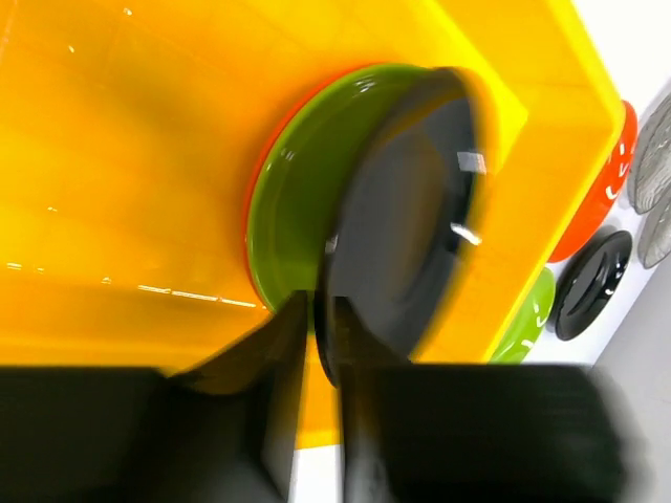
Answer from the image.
Q: How far to the left or right of where the gripper is pointing is the green plate at (301,183)? Reply in plain English.
A: Roughly 10 millimetres to the left for the green plate at (301,183).
Q: Along the approach vector, what's the offset from the TCP to the green plate at (301,183)? Reply in plain English.
A: About 58 millimetres along the axis.
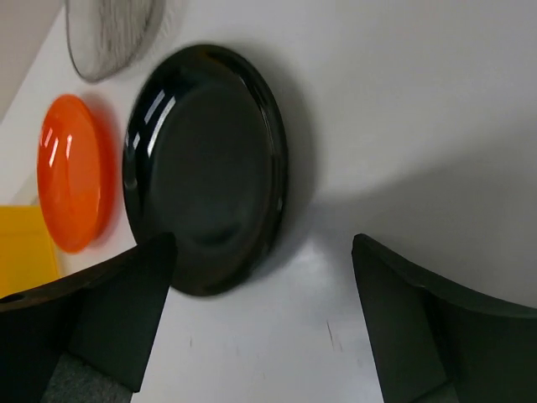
Q: How far to the left or right of where the gripper is pointing is the orange plate at (75,164)? Reply in plain English.
A: Roughly 195 millimetres to the left for the orange plate at (75,164).
Q: Along the approach vector, what's the offset from the TCP to the black plate at (205,150)? Reply in plain English.
A: About 72 millimetres along the axis.
